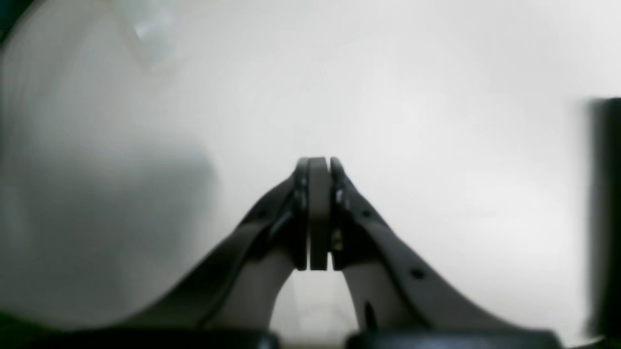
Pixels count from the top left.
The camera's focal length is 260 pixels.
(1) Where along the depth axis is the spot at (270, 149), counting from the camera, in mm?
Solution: 199mm.
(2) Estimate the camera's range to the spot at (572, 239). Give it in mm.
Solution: 183mm.
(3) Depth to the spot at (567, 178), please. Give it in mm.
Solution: 186mm.
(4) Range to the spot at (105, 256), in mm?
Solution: 211mm.
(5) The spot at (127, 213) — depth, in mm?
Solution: 211mm.
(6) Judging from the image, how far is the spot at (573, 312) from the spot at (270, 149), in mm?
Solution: 242mm.
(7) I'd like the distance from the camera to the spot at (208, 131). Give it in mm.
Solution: 206mm.
